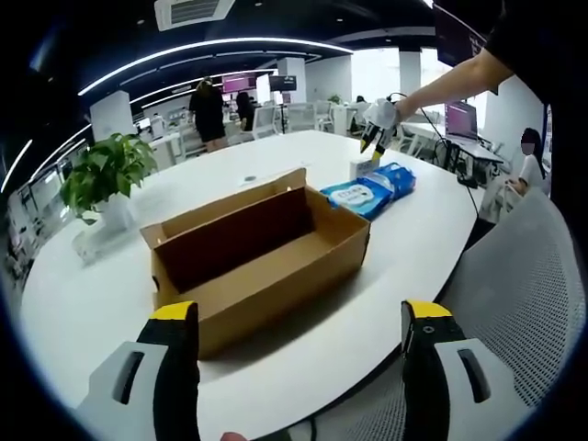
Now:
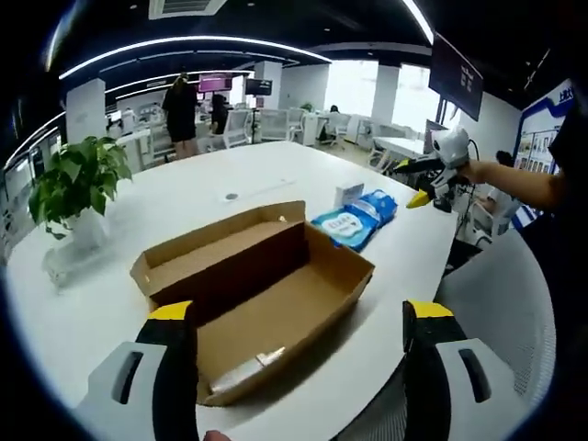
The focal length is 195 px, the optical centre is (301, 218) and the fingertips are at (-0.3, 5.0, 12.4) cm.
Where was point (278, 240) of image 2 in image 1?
[280, 204]
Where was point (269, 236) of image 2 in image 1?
[269, 198]
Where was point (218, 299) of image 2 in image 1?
[220, 260]
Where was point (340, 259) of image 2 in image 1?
[338, 221]
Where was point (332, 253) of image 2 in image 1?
[331, 215]
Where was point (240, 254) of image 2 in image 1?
[240, 213]
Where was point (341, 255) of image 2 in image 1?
[339, 217]
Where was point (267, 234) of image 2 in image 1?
[268, 198]
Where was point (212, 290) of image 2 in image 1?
[215, 249]
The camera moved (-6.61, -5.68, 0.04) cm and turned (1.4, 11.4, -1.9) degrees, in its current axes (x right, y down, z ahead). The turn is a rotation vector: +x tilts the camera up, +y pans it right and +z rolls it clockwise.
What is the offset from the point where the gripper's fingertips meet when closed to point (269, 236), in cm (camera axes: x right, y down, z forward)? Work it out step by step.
Match in image 1: (269, 198)
Lens distortion: small
Corrected for the turn = (269, 198) rotated by (-1.4, -11.4, 1.9) degrees = (228, 200)
Disparity in x = 228 − 269 = -41 px
Pixels from centre = 228 − 301 = -73 px
Depth = (focal length × move right − pixels from centre × move ahead) / disparity = (195 × (-6.61) − (-73) × 0.04) / (-41) = (-1288.95 − (-2.92)) / (-41) = -1286.03 / (-41) = 31.4 cm
Right of the camera = (x − centre x) × depth / focal length = (269 − 301) × 31.4 / 195 = -5.2 cm
Down from the camera = (y − centre y) × depth / focal length = (236 − 218) × 31.4 / 195 = 2.9 cm
Offset = (right, down, depth) − fingertips = (-5.2, 2.9, 31.4) − (-0.3, 5.0, 12.4) = (-4.9, -2.1, 19.0) cm
Between the fingers? no
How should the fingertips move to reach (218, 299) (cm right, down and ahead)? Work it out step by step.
Match in image 1: (220, 260)
Lens distortion: too large to triangulate
Depth ≈ 26.7 cm
Right of the camera ≈ -13.0 cm
Down from the camera ≈ 12.6 cm
Offset = (right, down, depth) − fingertips = (-13.0, 12.6, 26.7) − (-0.3, 5.0, 12.4) = (-12.7, 7.6, 14.3) cm
Between the fingers? no
